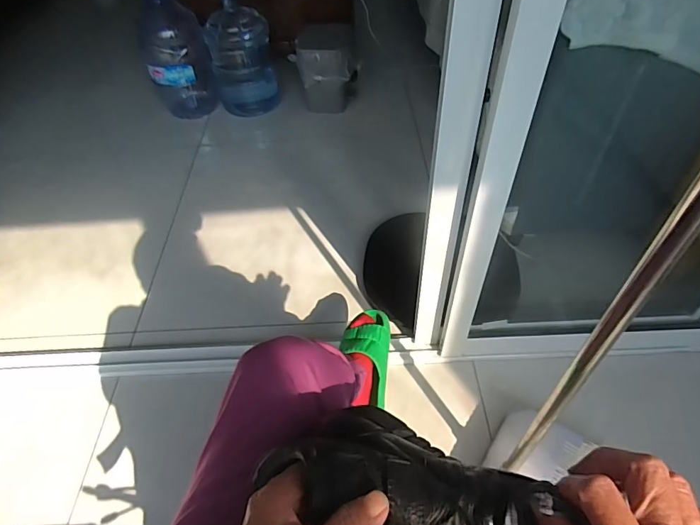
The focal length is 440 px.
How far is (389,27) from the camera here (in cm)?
161.6

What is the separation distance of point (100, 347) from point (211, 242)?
39.5 cm

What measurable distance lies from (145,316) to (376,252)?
2.028 feet

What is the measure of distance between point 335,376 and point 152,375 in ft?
2.338

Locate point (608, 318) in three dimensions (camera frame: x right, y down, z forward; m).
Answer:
(0.243, 0.054, 0.417)

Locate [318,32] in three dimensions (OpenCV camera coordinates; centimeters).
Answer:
(-11.4, -82.1, 157.3)

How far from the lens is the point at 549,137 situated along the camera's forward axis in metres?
1.013

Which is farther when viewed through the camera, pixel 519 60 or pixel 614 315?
pixel 519 60

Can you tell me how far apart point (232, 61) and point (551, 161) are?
1224 mm

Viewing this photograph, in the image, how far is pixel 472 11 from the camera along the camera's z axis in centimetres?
47.4

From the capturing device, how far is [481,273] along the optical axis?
2.458ft

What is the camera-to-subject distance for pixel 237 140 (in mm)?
1810

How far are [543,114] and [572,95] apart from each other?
0.073 metres

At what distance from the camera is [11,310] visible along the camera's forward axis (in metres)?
1.103

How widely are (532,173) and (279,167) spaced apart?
0.863 meters

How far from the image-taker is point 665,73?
77.8 centimetres

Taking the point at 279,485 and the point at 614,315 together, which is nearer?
the point at 279,485

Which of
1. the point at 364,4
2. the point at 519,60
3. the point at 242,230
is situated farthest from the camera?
the point at 364,4

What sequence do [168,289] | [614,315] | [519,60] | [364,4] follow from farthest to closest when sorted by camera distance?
1. [364,4]
2. [168,289]
3. [519,60]
4. [614,315]

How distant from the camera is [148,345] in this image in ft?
3.427

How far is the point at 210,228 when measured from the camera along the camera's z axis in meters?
1.283

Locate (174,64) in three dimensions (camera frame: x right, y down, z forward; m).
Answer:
(-0.650, -0.729, 1.600)
